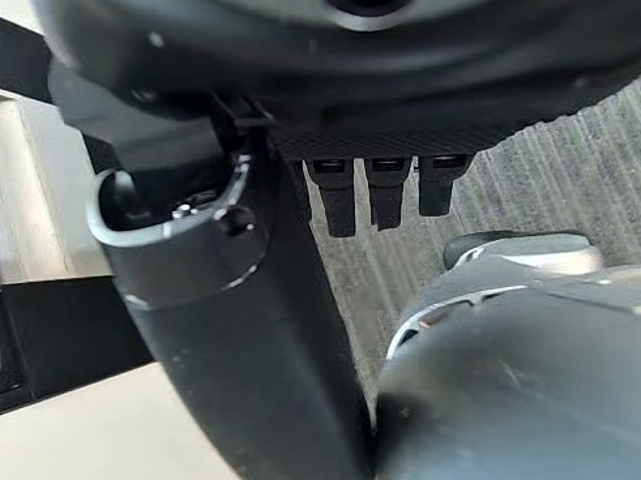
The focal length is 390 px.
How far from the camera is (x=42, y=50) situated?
2.171ft

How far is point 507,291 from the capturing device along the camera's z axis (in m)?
0.112

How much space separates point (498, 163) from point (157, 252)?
24.24 inches

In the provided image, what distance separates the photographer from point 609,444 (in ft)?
0.207

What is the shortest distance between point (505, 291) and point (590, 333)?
27mm

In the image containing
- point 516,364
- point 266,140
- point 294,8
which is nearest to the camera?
point 294,8

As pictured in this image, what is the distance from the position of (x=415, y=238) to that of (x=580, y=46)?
602mm

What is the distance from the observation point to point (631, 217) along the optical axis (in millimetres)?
522

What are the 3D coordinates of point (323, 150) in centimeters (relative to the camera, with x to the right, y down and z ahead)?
(0.1, -2.0, 8.8)

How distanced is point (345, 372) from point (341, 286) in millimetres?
617

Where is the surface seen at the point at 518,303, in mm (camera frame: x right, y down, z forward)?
(54, 17, 104)

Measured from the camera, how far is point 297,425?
2.93 inches

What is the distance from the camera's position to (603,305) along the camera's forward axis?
3.72 inches

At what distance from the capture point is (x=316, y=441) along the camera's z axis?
0.252ft

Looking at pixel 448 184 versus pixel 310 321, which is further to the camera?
pixel 448 184

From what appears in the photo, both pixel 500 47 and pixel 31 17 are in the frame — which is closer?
pixel 500 47

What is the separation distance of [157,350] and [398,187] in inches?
4.25

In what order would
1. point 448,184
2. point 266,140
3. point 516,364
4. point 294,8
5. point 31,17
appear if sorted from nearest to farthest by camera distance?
point 294,8 → point 266,140 → point 516,364 → point 448,184 → point 31,17

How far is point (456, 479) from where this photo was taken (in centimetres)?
7.0

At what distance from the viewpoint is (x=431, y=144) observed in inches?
3.56

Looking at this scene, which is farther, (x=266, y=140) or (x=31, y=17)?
(x=31, y=17)

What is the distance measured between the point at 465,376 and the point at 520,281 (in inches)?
1.74

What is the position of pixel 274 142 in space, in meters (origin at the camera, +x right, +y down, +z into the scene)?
(-0.008, -0.016, 0.067)
